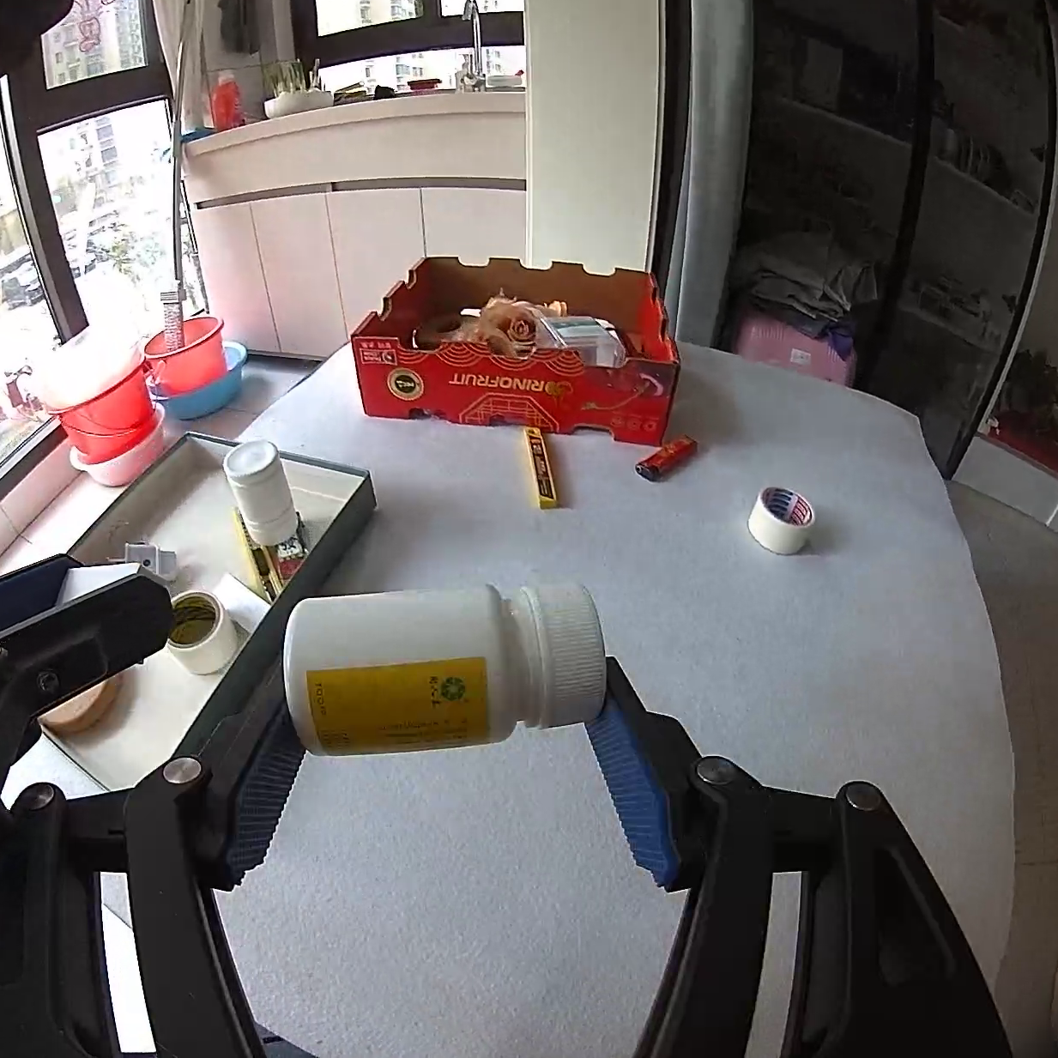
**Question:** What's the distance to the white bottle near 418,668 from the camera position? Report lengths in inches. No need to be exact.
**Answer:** About 4in from the camera.

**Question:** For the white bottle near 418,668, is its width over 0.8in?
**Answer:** yes

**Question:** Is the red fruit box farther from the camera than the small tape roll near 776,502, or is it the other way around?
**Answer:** Looks like the red fruit box.

